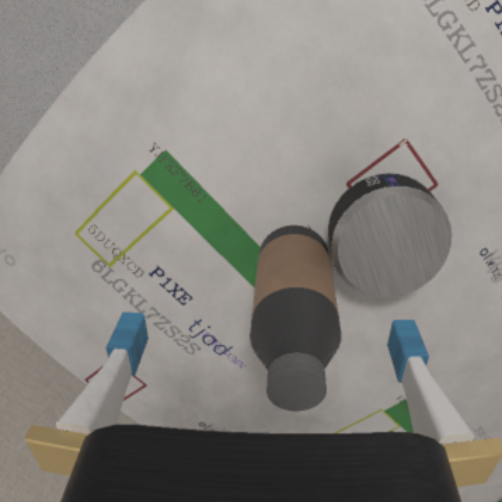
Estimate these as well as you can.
- the depth at the bottle?
A. 12 centimeters
B. 23 centimeters
C. 6 centimeters
- B. 23 centimeters
- Should the TCP slide left or right to align with the bottle?
A. left
B. right
- B. right
- How deep is the can relative to the fingertips, in the gripper's pointing direction?
A. 24 centimeters
B. 7 centimeters
C. 13 centimeters
- C. 13 centimeters
- How should I move, left or right, to get my gripper in line with the can?
A. right
B. left
- A. right
- What tool-frame translation puts the tip on the spot at <345, 83>?
A. 5 centimeters left, 7 centimeters down, 17 centimeters forward
B. 5 centimeters right, 7 centimeters down, 17 centimeters forward
C. 5 centimeters left, 7 centimeters up, 17 centimeters forward
D. 5 centimeters right, 7 centimeters up, 17 centimeters forward
- D. 5 centimeters right, 7 centimeters up, 17 centimeters forward
